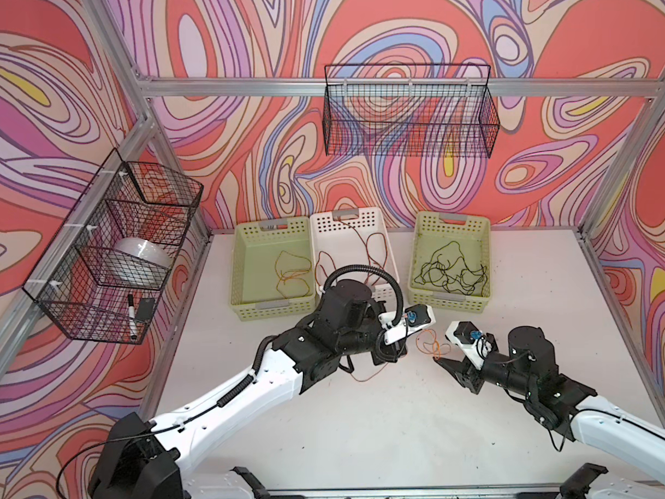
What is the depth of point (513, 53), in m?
0.906
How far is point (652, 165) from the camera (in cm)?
102.1
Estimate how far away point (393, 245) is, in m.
1.241
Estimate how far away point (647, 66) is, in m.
0.922
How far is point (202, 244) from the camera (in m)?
1.253
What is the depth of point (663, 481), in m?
0.491
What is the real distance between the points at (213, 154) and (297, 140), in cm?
23.2
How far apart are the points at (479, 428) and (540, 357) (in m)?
0.326
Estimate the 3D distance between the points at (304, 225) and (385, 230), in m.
0.237
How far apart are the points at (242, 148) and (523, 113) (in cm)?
73.5
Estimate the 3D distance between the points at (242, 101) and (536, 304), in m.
0.911
